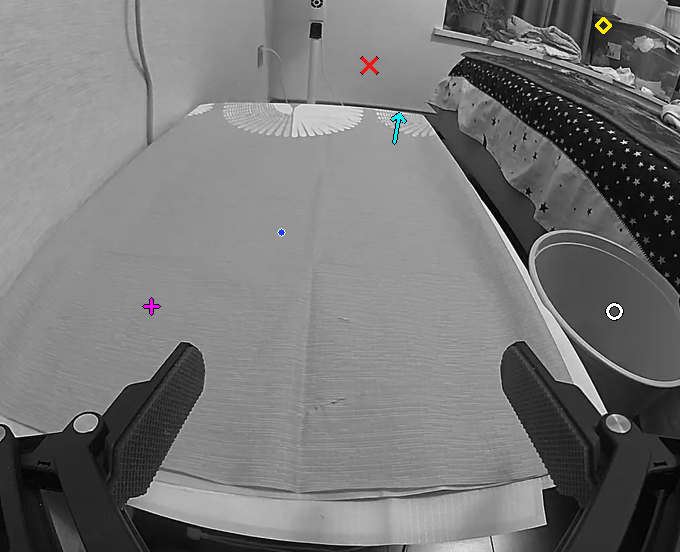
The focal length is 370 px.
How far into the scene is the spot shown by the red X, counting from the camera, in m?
About 1.495 m from the camera.
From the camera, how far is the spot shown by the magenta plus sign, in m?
It's roughly 0.260 m from the lens.
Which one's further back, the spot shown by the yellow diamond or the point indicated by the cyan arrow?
The spot shown by the yellow diamond is deeper.
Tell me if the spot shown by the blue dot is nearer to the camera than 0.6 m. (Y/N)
Y.
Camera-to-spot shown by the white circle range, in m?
Around 0.413 m.
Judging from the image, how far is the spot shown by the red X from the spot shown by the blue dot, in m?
Roughly 1.472 m.
